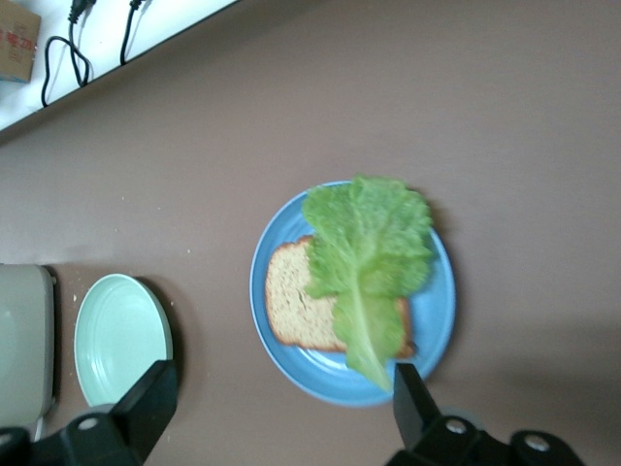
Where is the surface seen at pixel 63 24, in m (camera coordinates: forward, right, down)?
(0.658, -0.442, -0.372)

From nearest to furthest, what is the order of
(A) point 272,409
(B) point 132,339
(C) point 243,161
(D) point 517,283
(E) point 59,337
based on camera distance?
(D) point 517,283 → (A) point 272,409 → (C) point 243,161 → (B) point 132,339 → (E) point 59,337

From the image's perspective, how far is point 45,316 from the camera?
582 millimetres

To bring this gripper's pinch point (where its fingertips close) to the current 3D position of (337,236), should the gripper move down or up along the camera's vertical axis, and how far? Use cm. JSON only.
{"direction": "up", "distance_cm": 5.8}

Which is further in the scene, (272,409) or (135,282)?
(135,282)

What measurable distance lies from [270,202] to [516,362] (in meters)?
0.27

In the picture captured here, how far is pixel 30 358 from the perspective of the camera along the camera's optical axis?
0.56m

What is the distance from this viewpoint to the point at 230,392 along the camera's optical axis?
1.389 feet

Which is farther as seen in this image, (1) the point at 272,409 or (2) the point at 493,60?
(1) the point at 272,409

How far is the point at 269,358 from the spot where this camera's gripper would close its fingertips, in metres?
0.25

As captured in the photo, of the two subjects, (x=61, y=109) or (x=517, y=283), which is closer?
(x=517, y=283)

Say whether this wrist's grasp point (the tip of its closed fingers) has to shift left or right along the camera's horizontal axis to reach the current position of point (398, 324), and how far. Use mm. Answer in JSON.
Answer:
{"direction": "right", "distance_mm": 79}

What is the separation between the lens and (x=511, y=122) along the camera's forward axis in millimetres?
297

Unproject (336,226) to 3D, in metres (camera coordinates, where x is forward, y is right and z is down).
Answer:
(0.318, 0.019, -0.007)

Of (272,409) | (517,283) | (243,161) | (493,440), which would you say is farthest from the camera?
(243,161)

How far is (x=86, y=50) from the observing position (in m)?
0.62

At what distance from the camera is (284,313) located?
0.36 metres

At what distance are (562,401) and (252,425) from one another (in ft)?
0.97

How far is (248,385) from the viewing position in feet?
1.35

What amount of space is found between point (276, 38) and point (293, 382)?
1.198 ft

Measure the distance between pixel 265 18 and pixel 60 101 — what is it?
1.441 ft

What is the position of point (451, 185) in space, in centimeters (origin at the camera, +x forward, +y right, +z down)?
(31.7, 11.7, -4.2)

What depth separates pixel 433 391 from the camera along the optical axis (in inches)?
12.42

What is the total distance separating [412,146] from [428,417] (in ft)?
0.87

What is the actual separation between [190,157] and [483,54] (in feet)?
1.13

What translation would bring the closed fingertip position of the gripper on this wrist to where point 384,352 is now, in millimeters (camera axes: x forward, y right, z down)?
(125, 66, 31)

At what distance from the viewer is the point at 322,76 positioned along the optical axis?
1.266 ft
